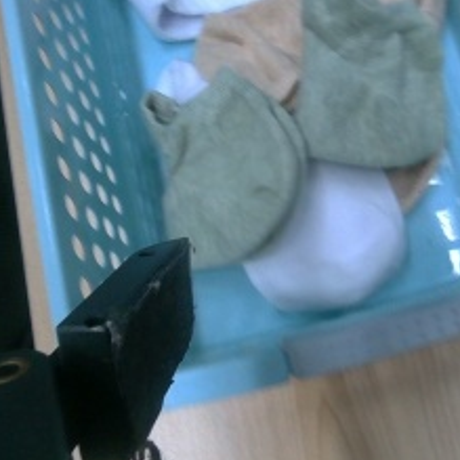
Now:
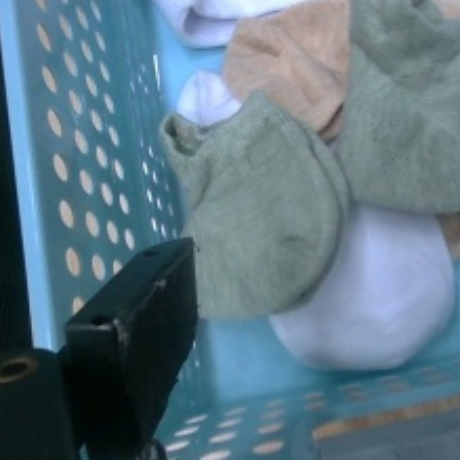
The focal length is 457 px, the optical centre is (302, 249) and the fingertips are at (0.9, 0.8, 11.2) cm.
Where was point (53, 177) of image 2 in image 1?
[52, 137]
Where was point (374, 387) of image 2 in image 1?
[341, 321]
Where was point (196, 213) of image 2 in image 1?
[175, 176]
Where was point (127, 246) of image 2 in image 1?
[115, 210]
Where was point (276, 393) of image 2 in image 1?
[255, 334]
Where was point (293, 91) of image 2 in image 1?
[256, 72]
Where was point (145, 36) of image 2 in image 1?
[124, 35]
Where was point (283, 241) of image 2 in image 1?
[252, 194]
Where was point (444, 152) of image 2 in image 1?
[386, 114]
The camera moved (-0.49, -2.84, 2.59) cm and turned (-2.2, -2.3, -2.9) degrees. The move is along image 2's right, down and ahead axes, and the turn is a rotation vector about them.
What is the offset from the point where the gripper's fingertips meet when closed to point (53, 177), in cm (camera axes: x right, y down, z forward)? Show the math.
In image 1: (52, 137)
Lens distortion: small
Corrected for the turn = (52, 137) rotated by (2.2, 2.3, 2.9) degrees = (79, 109)
Shift in y = 109 - 177 = -68 px
Pixels from centre = 109 - 249 = -140 px
Depth = (focal length × move down - pixels from centre × move ahead) / shift = (457 × (-2.84) - (-140) × 2.59) / (-68) = (-1297.88 - (-362.6)) / (-68) = -935.28 / (-68) = 13.8 cm
Right of the camera = (x - centre x) × depth / focal length = (53 - 302) × 13.8 / 457 = -7.5 cm
Down from the camera = (y - centre y) × depth / focal length = (177 - 249) × 13.8 / 457 = -2.2 cm
From the fingertips = (right, down, depth) - fingertips = (-7.5, -2.2, 13.8) - (0.9, 0.8, 11.2) = (-8.4, -3.0, 2.6) cm
Between the fingers? no
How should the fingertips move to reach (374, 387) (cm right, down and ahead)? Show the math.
In image 1: (341, 321)
Lens distortion: small
Corrected for the turn = (341, 321) rotated by (2.2, 2.3, 2.9) degrees = (356, 306)
Shift in y = 306 - 387 = -81 px
Pixels from centre = 306 - 249 = 57 px
Depth = (focal length × move down - pixels from centre × move ahead) / shift = (457 × (-2.84) - 57 × 2.59) / (-81) = (-1297.88 - 147.63) / (-81) = -1445.51 / (-81) = 17.8 cm
Right of the camera = (x - centre x) × depth / focal length = (374 - 302) × 17.8 / 457 = 2.8 cm
Down from the camera = (y - centre y) × depth / focal length = (387 - 249) × 17.8 / 457 = 5.4 cm
From the fingertips = (right, down, depth) - fingertips = (2.8, 5.4, 17.8) - (0.9, 0.8, 11.2) = (1.9, 4.6, 6.6) cm
Between the fingers? no
